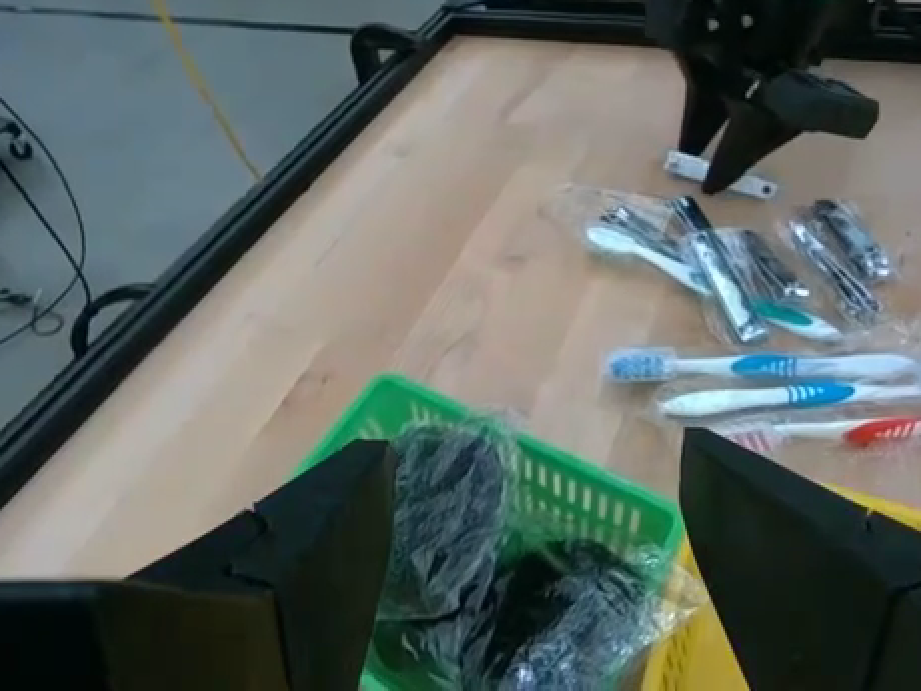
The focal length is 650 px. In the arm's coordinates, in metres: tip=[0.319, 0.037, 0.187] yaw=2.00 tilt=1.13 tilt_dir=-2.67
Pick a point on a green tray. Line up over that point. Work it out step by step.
Green tray: at (582, 502)
Where the gripper would land: below the picture
Offset right in the picture ≈ 0.019 m
Offset up in the picture ≈ 0.075 m
Picture right, in the arm's axes = (cos(yaw), sin(yaw)) = (cos(2.00), sin(2.00)) = (-0.416, 0.909)
Picture up, in the arm's axes = (-sin(yaw), cos(yaw)) = (-0.909, -0.416)
Move = offset right · picture right + offset up · picture up = 0.019 · (-0.416, 0.909) + 0.075 · (-0.909, -0.416) = (-0.076, -0.014) m
New position = tip + move = (0.319, 0.037) + (-0.076, -0.014) = (0.243, 0.023) m
Distance to move = √((-0.076)² + (-0.014)²) = 0.077 m
Lined up already (within 0.02 m)? 0.077 ≥ 0.02, so no
